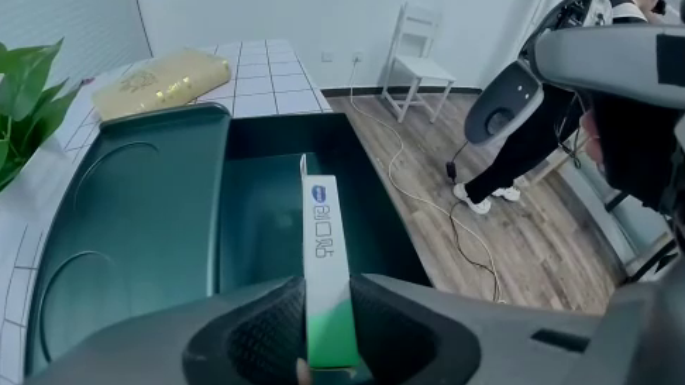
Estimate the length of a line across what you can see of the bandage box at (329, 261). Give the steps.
Actual span ≈ 2.2 cm
Edge pixels: (304, 264), (347, 259)
Span in pixels = √((347 − 304)² + (264 − 259)²) = 43 px
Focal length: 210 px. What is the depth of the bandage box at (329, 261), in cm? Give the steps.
Depth = focal length × actual span ÷ span in pixels = 210 × 2.2 ÷ 43 = 10.7 cm
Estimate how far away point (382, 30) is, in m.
1.542
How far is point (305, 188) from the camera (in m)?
0.130
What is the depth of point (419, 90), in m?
2.213
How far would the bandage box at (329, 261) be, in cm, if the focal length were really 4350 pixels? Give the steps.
Depth = focal length × actual span ÷ span in pixels = 4350 × 2.2 ÷ 43 = 222.6 cm
